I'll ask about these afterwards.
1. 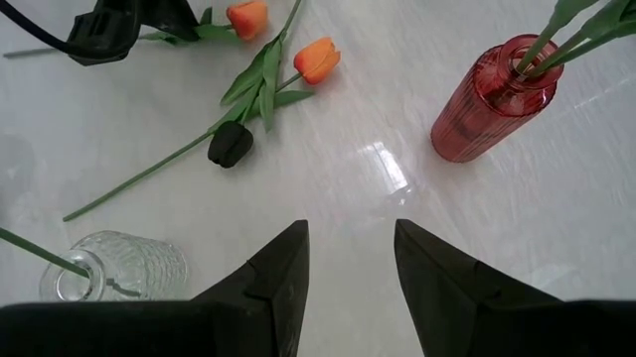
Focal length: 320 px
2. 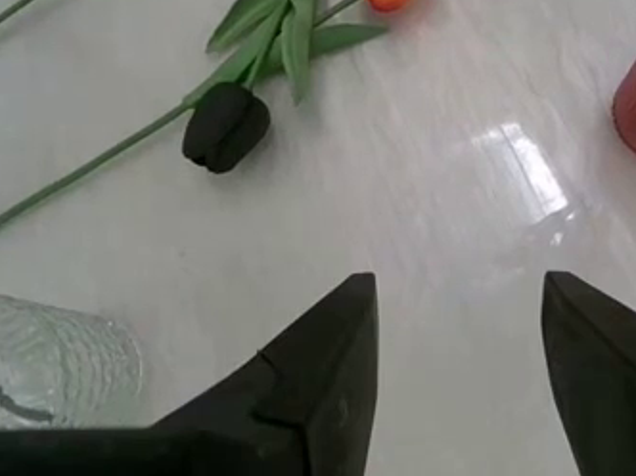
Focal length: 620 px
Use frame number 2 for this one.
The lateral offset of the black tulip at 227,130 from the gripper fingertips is 0.094 m to the left.
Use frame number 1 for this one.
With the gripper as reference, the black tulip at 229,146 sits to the left.
